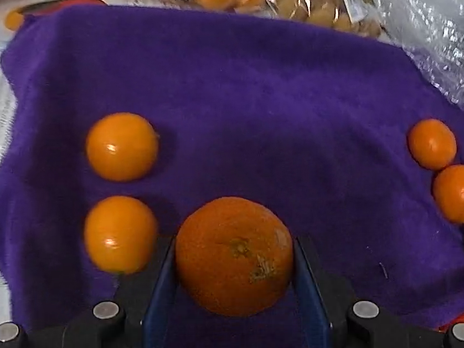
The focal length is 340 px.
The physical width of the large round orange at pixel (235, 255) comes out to 38 mm.
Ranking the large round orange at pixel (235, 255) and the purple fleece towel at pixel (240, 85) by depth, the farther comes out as the purple fleece towel.
